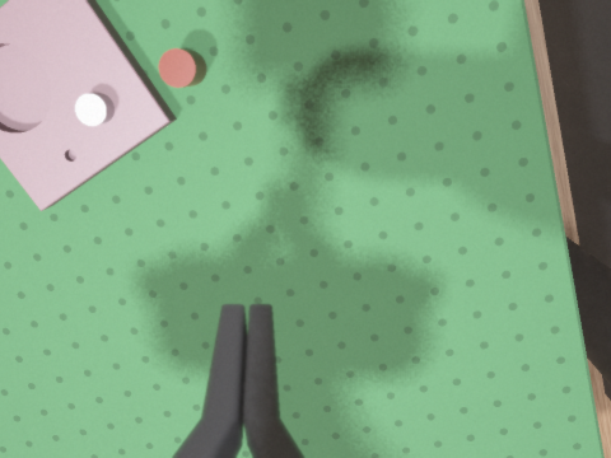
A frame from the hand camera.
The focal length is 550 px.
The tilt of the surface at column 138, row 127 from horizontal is 0°.
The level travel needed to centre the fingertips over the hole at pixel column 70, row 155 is 102 mm.
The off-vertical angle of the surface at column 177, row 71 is 90°.
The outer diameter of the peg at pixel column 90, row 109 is 13 mm.
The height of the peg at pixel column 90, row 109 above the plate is 10 mm.
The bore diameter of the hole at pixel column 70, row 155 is 6 mm.
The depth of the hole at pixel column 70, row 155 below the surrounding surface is 4 mm.
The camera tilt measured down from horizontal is 74°.
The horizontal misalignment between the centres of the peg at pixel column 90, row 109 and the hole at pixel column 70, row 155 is 26 mm.
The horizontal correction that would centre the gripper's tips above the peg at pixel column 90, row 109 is 94 mm.
